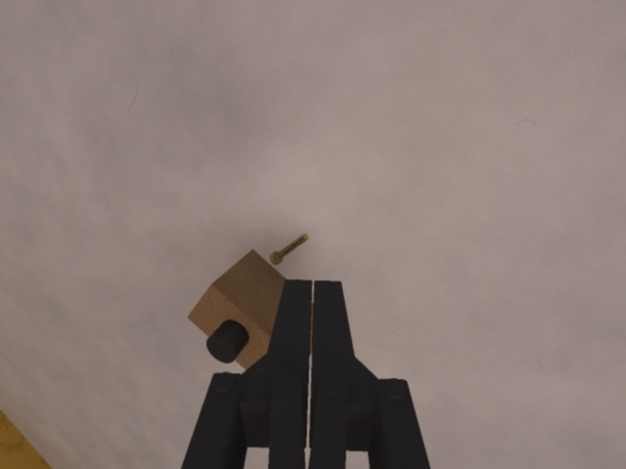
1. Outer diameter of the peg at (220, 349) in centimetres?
1.7
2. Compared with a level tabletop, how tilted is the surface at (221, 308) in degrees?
0
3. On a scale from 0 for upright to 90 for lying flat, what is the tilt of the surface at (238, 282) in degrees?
0
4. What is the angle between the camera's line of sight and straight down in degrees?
32
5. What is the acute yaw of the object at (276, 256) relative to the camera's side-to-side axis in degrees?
42
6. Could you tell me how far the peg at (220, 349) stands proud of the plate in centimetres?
1.3
